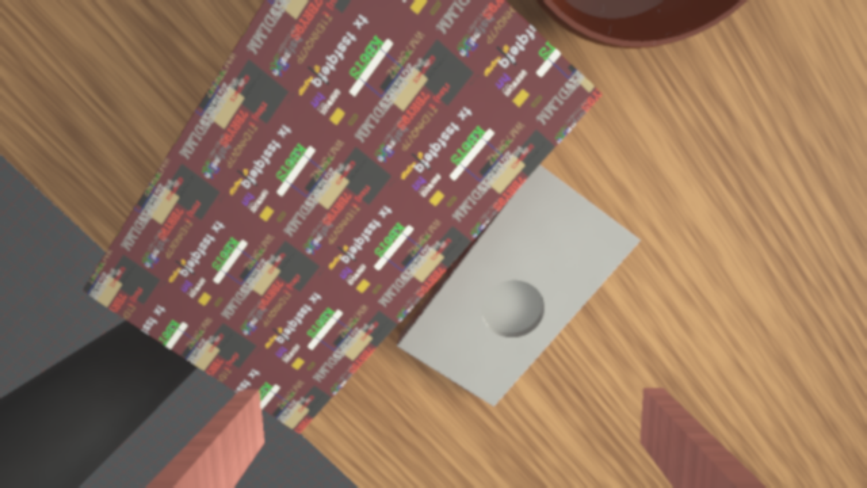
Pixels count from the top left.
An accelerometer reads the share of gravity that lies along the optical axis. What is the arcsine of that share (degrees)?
74
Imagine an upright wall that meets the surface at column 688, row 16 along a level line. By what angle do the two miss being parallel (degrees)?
27
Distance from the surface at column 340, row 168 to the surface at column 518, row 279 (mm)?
106
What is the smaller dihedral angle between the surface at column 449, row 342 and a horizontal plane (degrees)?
0
